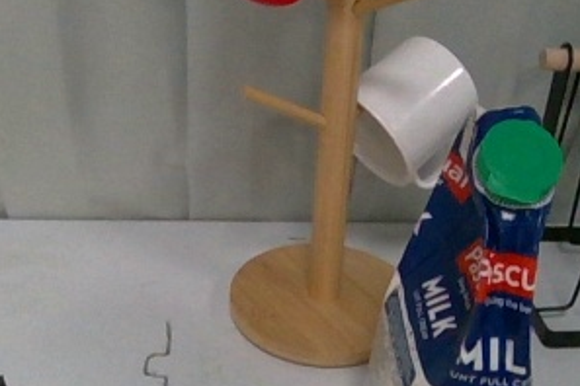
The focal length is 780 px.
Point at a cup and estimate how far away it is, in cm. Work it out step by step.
Location: (416, 94)
Edges: (374, 172), (445, 46)
Apparent span = sqrt((445 - 374)^2 + (172 - 46)^2) = 145 px
Actual span ≈ 9.2 cm
Distance = focal length * actual span / apparent span = 780 * 9.2 / 145 = 49.5 cm
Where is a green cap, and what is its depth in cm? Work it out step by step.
Location: (516, 156)
Edges: (481, 143), (556, 180)
Apparent span = sqrt((556 - 481)^2 + (180 - 143)^2) = 84 px
Actual span ≈ 2.9 cm
Distance = focal length * actual span / apparent span = 780 * 2.9 / 84 = 26.9 cm
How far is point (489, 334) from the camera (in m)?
0.297
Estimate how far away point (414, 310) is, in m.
0.351
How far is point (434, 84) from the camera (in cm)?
46.1
